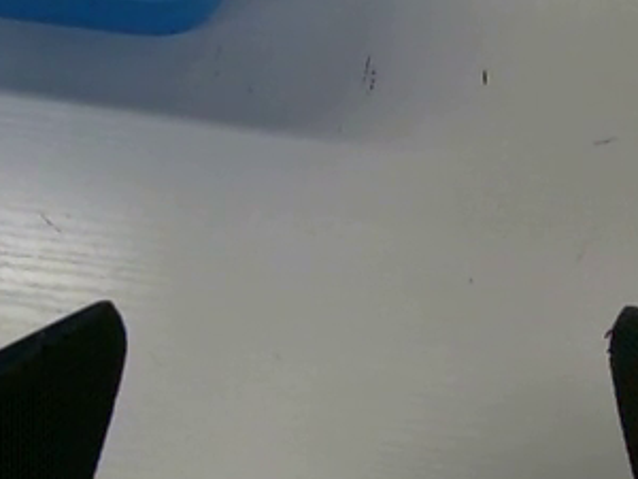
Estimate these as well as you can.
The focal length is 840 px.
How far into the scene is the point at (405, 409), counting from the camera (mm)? Roughly 378 mm from the viewpoint.
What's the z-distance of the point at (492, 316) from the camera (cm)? About 38.5 cm from the camera.
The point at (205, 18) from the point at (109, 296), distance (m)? It comes to 0.132 m.
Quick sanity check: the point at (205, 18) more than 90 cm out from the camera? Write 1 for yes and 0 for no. 0
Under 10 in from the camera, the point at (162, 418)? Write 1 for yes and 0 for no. 0
